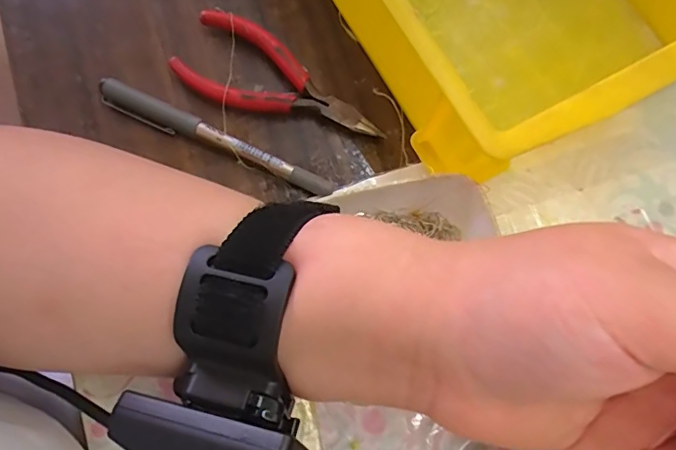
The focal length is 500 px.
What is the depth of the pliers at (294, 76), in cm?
27.8
